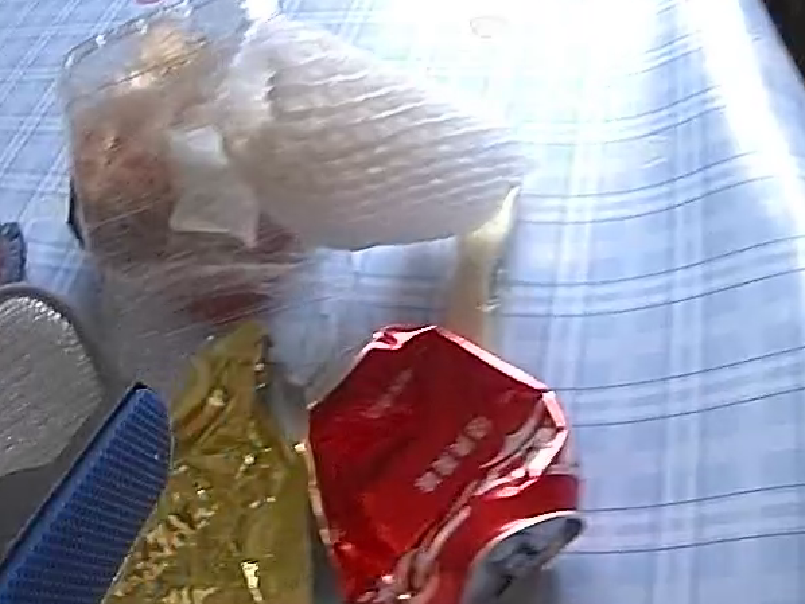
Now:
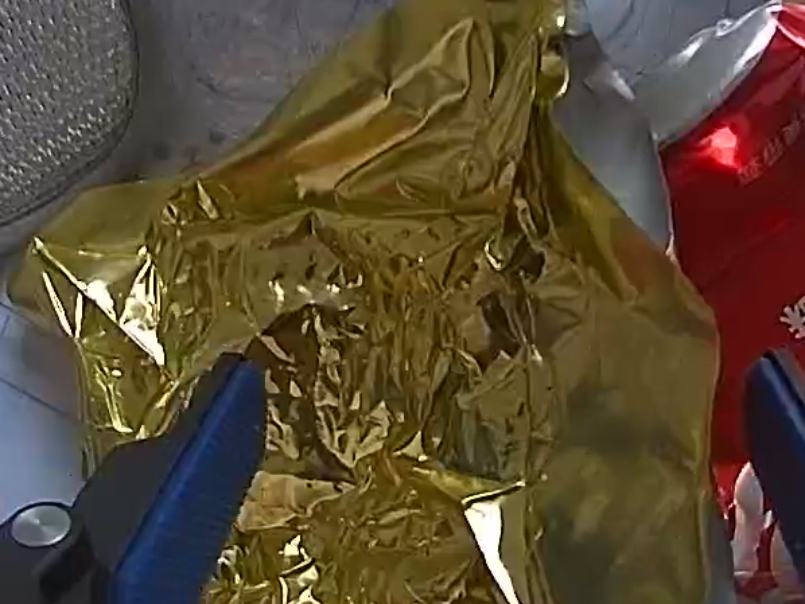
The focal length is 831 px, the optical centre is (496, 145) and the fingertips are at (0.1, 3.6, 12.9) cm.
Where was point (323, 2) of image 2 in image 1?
[193, 357]
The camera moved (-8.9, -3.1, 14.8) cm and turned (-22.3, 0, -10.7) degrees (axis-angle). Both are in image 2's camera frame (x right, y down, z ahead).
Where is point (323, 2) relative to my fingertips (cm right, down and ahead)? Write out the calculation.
In image 1: (193, 357)
Lens distortion: too large to triangulate
Depth by eye ≈ 16.8 cm
Right of the camera = (x - centre x) · depth / focal length = (323 - 496) · 16.8 / 831 = -3.5 cm
Down from the camera = (y - centre y) · depth / focal length = (2 - 145) · 16.8 / 831 = -2.9 cm
From the fingertips = (right, down, depth) - fingertips = (-3.5, -2.9, 16.8) - (0.1, 3.6, 12.9) = (-3.6, -6.5, 3.9) cm
Would the fingertips close on that exact spot? no
